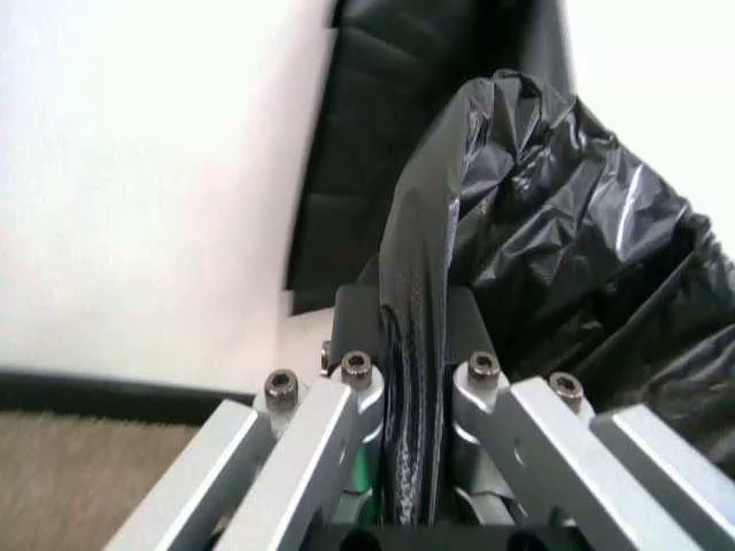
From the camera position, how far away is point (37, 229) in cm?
35.4

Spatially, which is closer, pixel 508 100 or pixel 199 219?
pixel 508 100

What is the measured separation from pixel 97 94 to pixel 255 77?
138 mm

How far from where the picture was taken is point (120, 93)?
0.332m

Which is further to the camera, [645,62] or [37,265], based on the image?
[645,62]

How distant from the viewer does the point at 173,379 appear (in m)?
0.475

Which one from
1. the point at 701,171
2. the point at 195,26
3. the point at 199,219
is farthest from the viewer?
the point at 701,171

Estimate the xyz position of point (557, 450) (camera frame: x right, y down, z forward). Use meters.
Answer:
(0.033, 0.022, 0.063)

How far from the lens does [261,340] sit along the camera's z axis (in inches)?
19.46

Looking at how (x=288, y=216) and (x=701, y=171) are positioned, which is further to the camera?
(x=701, y=171)

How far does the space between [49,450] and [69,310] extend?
0.137 metres

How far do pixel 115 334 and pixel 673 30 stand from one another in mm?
766

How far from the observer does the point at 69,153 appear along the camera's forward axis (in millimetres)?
338

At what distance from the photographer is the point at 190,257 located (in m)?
0.416

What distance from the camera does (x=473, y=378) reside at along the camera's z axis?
0.087 metres

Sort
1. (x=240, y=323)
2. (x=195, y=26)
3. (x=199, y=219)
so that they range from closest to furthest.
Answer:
(x=195, y=26)
(x=199, y=219)
(x=240, y=323)

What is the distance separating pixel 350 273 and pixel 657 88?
48.5 centimetres

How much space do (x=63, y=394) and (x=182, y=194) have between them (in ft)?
0.790

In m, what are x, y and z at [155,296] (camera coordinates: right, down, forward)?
(-0.238, 0.015, 0.421)

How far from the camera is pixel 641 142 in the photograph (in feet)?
1.844

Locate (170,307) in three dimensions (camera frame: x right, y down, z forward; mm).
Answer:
(-226, 25, 431)

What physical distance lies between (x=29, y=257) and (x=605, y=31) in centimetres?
67.7

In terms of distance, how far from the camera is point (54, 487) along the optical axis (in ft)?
1.357
